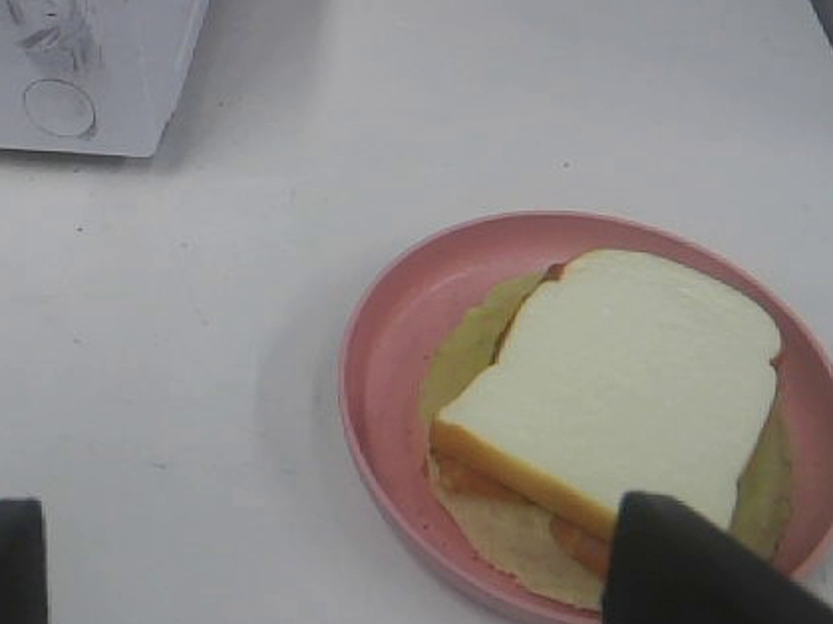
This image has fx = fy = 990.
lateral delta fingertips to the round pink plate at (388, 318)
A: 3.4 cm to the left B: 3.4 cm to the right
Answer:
B: 3.4 cm to the right
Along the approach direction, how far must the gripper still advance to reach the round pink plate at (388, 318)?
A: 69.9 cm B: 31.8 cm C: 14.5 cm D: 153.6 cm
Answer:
B: 31.8 cm
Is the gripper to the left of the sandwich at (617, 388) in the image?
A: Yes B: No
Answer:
A: Yes
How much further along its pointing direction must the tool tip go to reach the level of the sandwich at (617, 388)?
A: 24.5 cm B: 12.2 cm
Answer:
A: 24.5 cm
